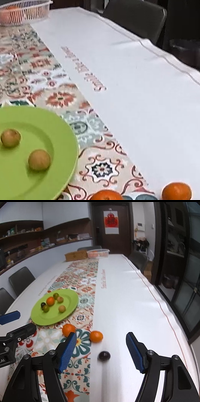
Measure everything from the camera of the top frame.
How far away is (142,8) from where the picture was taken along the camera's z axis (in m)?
0.780

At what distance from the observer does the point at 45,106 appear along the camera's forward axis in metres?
0.409

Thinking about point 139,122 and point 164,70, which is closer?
point 139,122

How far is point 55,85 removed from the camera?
472mm

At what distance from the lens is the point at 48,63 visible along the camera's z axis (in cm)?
56.7

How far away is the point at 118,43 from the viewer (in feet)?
2.283

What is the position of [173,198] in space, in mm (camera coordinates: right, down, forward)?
(81, 103, 229)

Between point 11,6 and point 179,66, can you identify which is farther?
point 11,6

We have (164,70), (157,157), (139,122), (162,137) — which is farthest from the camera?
(164,70)

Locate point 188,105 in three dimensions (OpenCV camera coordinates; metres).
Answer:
(0.167, 0.005, 0.423)

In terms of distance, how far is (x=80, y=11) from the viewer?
111.8cm

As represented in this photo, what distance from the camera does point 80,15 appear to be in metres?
1.030

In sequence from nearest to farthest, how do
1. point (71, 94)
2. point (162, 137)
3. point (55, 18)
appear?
point (162, 137), point (71, 94), point (55, 18)

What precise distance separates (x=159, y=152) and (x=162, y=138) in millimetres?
31

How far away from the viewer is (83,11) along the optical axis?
3.668 feet

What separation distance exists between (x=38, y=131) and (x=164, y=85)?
0.278 meters

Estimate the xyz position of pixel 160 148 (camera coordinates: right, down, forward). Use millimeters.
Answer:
(87, 68, 324)

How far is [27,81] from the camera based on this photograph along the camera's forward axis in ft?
1.600

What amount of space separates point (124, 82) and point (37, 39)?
1.272ft

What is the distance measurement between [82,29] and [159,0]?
4.564ft

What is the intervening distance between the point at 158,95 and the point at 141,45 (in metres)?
0.290

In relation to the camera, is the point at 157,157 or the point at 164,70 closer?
the point at 157,157

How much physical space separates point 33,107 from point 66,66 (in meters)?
0.206
